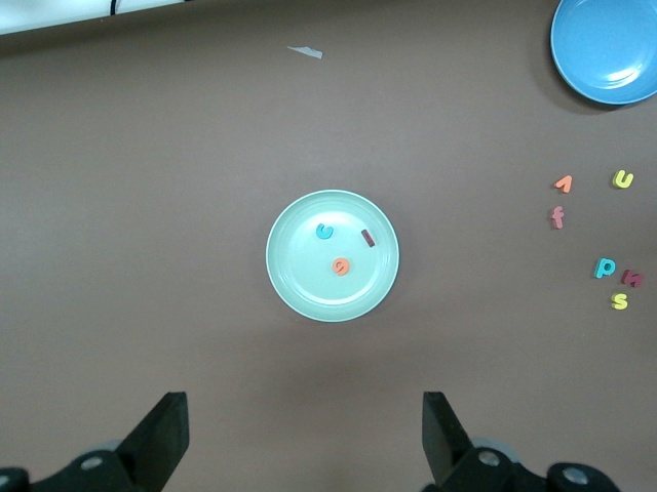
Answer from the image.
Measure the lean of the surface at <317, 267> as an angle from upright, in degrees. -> 88°
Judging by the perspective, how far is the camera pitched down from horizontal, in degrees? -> 87°
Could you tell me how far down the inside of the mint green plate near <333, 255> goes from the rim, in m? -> 0.017 metres
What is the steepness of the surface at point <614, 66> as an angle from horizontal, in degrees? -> 1°
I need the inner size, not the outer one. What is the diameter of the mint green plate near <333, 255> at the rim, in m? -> 0.185 metres
